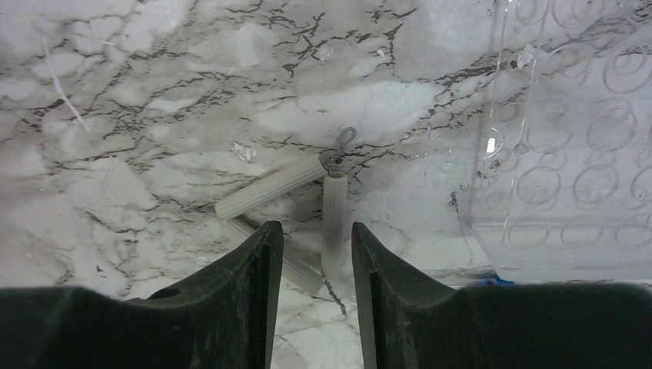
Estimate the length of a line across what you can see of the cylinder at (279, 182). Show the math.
Actual span ≈ 5.6 cm
Endpoints: (216, 212), (321, 163)
Apparent span = √((321 − 216)² + (212 − 163)²) = 116 px
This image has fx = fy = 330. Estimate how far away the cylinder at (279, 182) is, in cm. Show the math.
Distance = focal length × actual span ÷ apparent span = 330 × 5.6 ÷ 116 = 15.9 cm
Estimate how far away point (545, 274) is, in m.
0.169
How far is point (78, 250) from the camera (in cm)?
18.1
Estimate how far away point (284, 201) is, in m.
0.160
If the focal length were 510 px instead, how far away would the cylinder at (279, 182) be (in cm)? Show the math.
Distance = focal length × actual span ÷ apparent span = 510 × 5.6 ÷ 116 = 24.6 cm
